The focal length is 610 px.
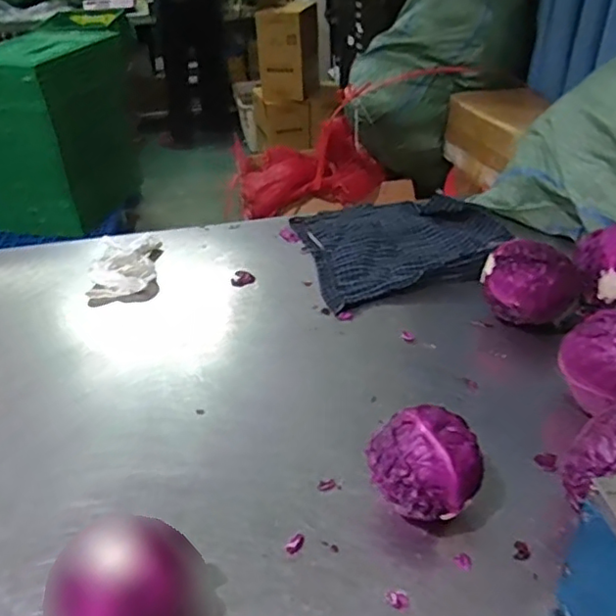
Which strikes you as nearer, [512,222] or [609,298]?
[609,298]

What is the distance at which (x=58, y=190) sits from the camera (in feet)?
7.760

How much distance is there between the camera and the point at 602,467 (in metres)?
0.542

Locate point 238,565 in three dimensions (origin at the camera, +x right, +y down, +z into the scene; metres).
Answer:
(-0.066, 0.244, 0.583)

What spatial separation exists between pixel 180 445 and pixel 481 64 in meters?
1.521

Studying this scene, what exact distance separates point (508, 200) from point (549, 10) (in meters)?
0.972

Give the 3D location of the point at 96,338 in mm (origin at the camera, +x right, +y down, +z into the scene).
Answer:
(-305, 43, 885)

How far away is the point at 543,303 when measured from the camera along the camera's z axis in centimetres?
81.7

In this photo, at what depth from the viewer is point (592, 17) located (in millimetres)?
1651

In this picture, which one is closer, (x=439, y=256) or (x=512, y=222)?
(x=439, y=256)

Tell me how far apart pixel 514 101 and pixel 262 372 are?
1.316 m

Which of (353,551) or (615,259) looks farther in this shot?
(615,259)

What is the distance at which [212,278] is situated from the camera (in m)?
1.022

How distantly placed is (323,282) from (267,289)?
0.299ft

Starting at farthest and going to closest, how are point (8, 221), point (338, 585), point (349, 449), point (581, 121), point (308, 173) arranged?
point (8, 221)
point (308, 173)
point (581, 121)
point (349, 449)
point (338, 585)

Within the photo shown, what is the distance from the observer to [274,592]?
0.562 m

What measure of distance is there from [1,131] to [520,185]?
194.5 cm

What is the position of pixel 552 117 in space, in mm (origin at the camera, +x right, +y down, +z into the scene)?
(421, -328, 1038)

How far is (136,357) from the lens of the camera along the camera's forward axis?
846mm

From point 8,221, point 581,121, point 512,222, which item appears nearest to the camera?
point 581,121

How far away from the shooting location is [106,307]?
94.9 cm

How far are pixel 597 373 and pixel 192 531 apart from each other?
0.457 metres

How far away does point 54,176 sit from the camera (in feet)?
7.610
